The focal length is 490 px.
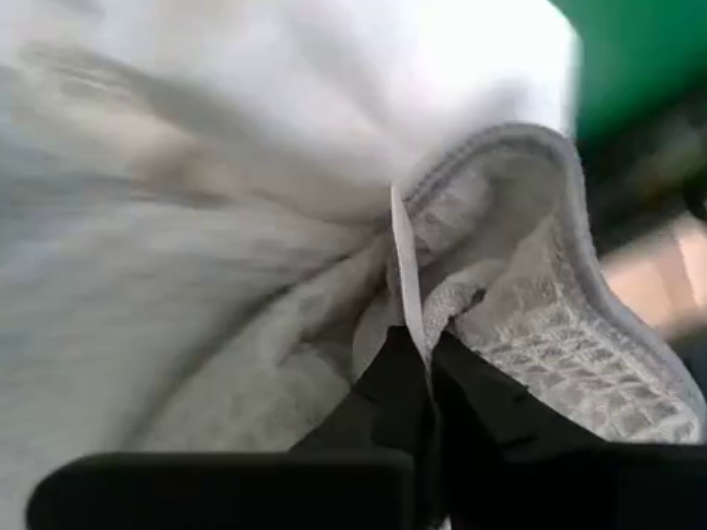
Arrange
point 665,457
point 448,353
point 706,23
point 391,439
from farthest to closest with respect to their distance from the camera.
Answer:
point 706,23, point 448,353, point 391,439, point 665,457

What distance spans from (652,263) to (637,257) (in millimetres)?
14

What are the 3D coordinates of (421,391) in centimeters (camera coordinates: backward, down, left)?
(-7.7, 2.0, -1.1)

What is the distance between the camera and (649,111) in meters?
0.210

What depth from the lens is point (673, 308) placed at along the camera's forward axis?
0.995 feet

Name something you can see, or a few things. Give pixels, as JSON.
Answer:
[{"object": "pale towel", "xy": [191, 219]}]

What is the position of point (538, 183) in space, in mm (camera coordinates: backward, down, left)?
(-108, -18, -41)

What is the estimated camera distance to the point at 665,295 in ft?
0.962

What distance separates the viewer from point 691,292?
0.969 feet

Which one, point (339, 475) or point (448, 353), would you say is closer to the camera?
point (339, 475)

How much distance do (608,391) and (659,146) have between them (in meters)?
0.164

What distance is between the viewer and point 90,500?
0.037 m

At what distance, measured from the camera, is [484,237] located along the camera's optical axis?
0.379ft

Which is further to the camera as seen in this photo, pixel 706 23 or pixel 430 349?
pixel 706 23

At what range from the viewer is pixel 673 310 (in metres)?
0.304

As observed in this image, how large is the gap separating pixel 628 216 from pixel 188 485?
26.3 centimetres

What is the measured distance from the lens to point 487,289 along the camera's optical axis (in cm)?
11.1

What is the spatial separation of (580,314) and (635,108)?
0.502 feet
